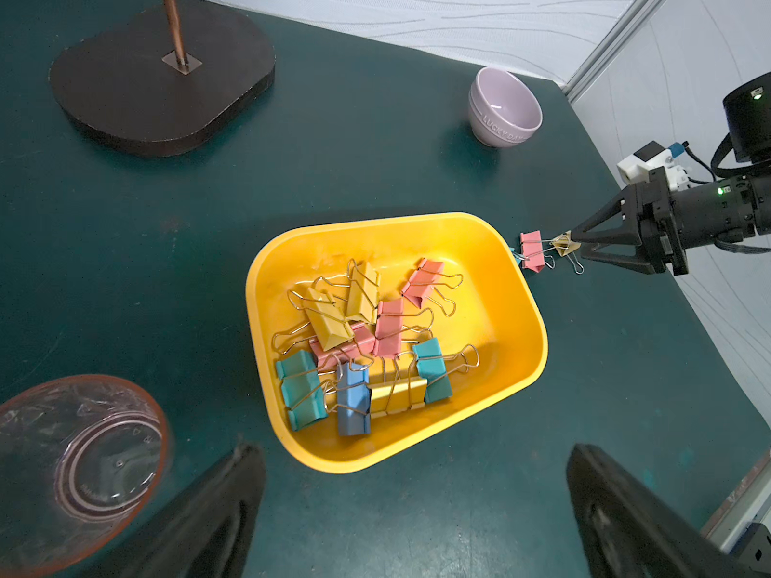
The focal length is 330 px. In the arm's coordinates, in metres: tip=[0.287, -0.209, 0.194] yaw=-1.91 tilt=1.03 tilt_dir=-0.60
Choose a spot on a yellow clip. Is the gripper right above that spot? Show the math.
Yellow clip: at (365, 290)
Spot straight below the gripper: (336, 466)
Error right in the picture ~ 0.019 m
Error up in the picture ~ 0.133 m
Picture right, in the arm's axes = (cos(yaw), sin(yaw)) = (cos(-1.91), sin(-1.91)) = (-0.333, -0.943)
Picture up, in the arm's axes = (-sin(yaw), cos(yaw)) = (0.943, -0.333)
Move = error right * picture right + error up * picture up = 0.019 * (-0.333, -0.943) + 0.133 * (0.943, -0.333) = (0.119, -0.062) m
Goal = tip + move = (0.287, -0.209) + (0.119, -0.062) = (0.406, -0.271) m
Length of the move = sqrt(0.119**2 + (-0.062)**2) = 0.134 m
Lined up (within 0.02 m)? 0.134 >= 0.02, so no
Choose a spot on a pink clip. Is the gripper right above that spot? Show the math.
Pink clip: at (532, 245)
Spot straight below the gripper: (336, 466)
Error right in the picture ~ 0.239 m
Error up in the picture ~ 0.241 m
Picture right, in the arm's axes = (cos(yaw), sin(yaw)) = (cos(-1.91), sin(-1.91)) = (-0.333, -0.943)
Picture up, in the arm's axes = (-sin(yaw), cos(yaw)) = (0.943, -0.333)
Move = error right * picture right + error up * picture up = 0.239 * (-0.333, -0.943) + 0.241 * (0.943, -0.333) = (0.148, -0.306) m
Goal = tip + move = (0.287, -0.209) + (0.148, -0.306) = (0.435, -0.515) m
Length of the move = sqrt(0.148**2 + (-0.306)**2) = 0.340 m
Lined up (within 0.02 m)? 0.340 >= 0.02, so no
